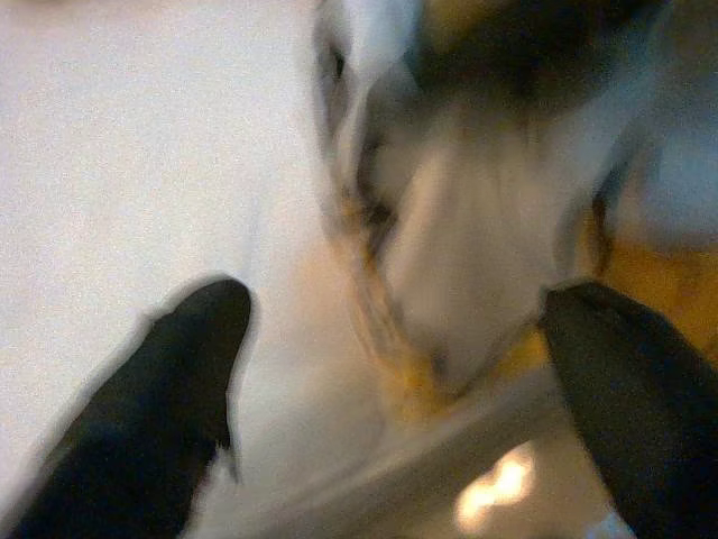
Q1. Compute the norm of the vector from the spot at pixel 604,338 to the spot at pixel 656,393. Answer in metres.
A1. 0.015 metres

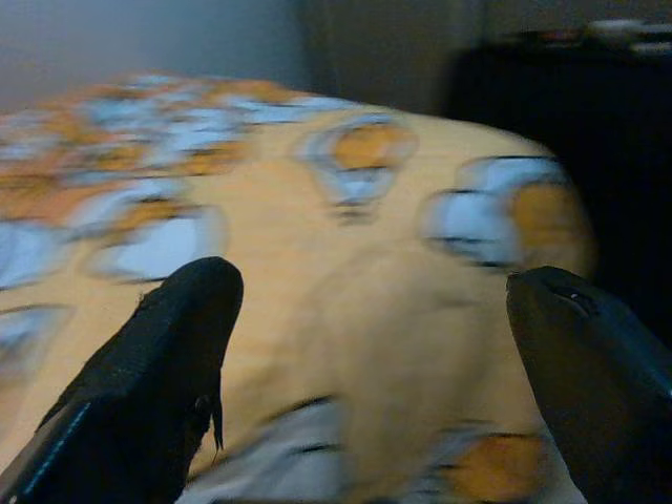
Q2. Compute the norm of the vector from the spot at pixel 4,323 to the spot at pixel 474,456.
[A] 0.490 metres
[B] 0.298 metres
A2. [A] 0.490 metres

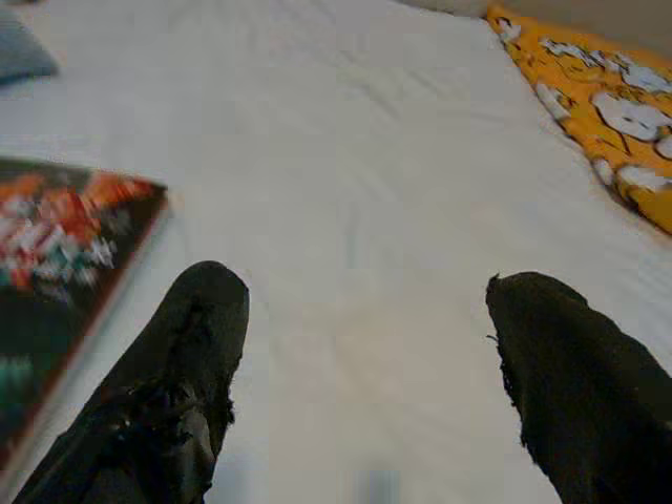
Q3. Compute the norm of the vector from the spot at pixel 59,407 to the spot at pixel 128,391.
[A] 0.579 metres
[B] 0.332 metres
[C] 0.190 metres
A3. [C] 0.190 metres

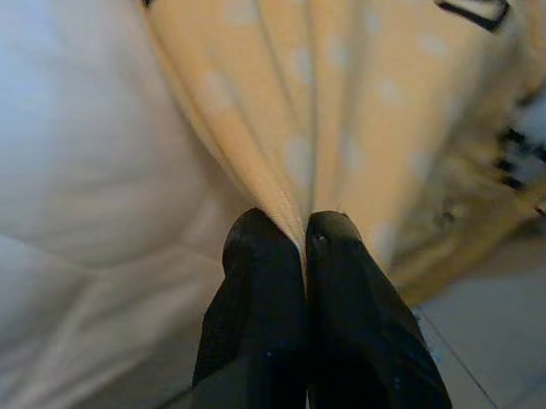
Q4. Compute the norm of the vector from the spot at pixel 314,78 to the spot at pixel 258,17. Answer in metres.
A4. 0.022 metres

